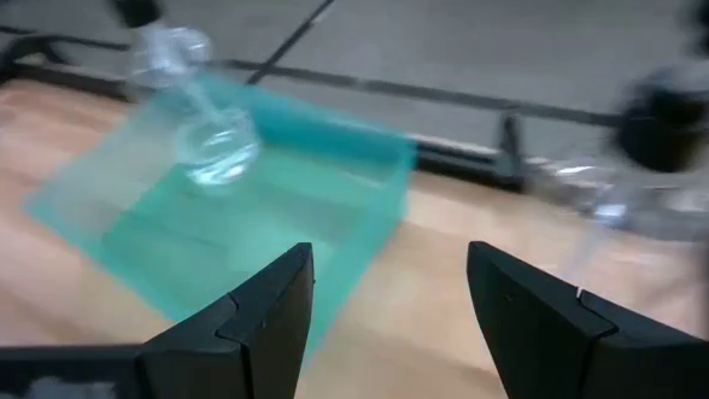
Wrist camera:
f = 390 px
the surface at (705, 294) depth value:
0.8 ft
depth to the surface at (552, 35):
6.0 ft
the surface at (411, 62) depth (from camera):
6.2 ft
